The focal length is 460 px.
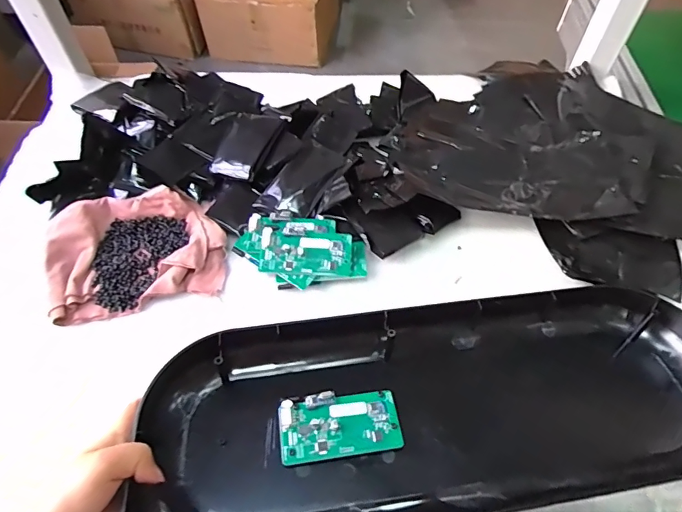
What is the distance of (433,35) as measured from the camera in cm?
227.3

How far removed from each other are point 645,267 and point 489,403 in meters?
0.264

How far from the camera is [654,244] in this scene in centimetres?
49.2

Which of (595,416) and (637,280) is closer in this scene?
(637,280)

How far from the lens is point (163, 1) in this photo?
1838 millimetres

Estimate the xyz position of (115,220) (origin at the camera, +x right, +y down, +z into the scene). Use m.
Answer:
(-0.248, -0.039, 0.502)

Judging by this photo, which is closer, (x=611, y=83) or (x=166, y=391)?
(x=166, y=391)

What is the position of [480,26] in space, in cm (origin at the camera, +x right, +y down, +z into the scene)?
(69.7, -114.9, 228.3)

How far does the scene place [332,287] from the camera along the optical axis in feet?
1.541

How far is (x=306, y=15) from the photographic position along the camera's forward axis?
1.870 meters

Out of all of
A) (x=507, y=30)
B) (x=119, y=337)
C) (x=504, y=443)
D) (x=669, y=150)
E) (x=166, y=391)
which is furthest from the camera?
(x=507, y=30)

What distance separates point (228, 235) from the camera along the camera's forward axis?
0.494 m

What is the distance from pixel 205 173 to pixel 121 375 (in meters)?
0.233

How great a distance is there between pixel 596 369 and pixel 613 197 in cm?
23.2

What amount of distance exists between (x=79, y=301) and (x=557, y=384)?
0.583 m

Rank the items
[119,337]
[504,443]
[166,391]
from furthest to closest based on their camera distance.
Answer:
[504,443], [119,337], [166,391]

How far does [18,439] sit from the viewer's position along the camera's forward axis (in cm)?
40.5

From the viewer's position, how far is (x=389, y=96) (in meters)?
0.619

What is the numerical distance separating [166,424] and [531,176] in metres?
0.450

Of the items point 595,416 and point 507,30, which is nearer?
point 595,416

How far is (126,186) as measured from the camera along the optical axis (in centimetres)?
52.3

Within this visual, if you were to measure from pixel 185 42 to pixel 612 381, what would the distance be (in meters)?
2.074

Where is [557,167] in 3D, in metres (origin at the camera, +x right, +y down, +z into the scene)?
(0.247, -0.101, 0.521)
